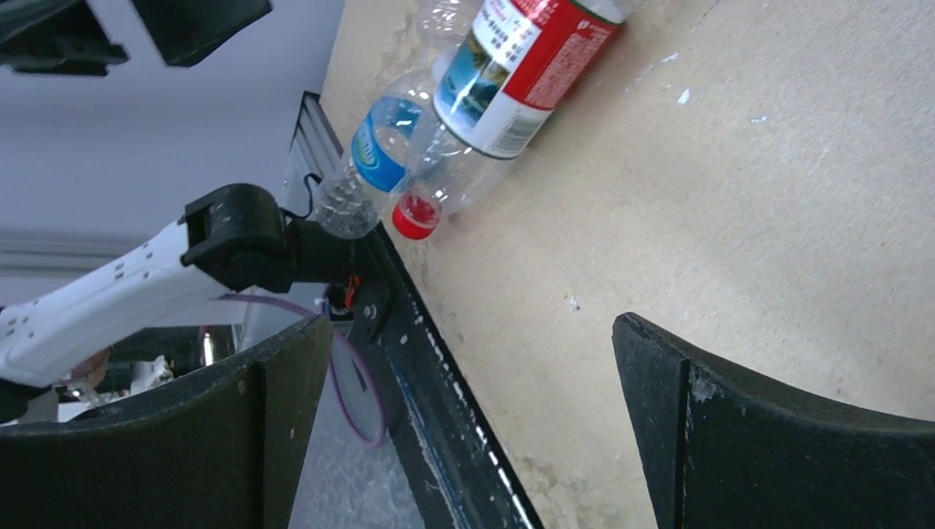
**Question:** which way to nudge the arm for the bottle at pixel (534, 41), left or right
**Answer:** right

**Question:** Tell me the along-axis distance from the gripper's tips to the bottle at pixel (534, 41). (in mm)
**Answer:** 143

